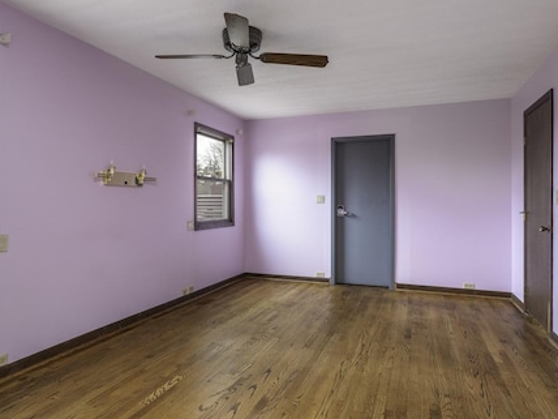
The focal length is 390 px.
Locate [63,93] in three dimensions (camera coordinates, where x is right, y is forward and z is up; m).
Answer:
(-1.72, 3.00, 0.92)

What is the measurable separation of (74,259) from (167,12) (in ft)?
6.73

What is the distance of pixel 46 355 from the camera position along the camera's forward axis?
9.37ft

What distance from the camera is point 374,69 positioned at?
3.98m

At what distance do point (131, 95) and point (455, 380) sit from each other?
12.0 ft

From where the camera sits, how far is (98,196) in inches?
132

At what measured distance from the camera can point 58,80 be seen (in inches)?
116

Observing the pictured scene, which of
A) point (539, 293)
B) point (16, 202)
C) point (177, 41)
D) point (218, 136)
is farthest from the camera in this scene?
point (218, 136)

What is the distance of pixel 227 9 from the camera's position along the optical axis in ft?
8.87

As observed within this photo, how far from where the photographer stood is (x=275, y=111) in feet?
18.7

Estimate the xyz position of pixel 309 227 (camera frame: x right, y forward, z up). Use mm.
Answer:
(450, 5963, -279)

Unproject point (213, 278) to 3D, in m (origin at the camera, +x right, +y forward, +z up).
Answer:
(-0.92, 5.30, -0.95)

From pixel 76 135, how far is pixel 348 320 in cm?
312

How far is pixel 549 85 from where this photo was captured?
366 centimetres

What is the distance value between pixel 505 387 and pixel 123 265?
3200 millimetres

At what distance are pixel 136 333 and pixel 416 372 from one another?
2.40 meters

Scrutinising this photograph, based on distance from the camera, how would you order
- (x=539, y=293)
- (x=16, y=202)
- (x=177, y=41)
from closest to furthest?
1. (x=16, y=202)
2. (x=177, y=41)
3. (x=539, y=293)

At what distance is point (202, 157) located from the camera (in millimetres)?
5279

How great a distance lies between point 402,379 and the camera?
8.94 feet

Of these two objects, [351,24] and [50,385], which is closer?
[50,385]

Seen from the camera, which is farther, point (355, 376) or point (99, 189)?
point (99, 189)

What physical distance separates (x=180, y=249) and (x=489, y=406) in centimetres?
333

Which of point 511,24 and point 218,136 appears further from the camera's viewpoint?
point 218,136
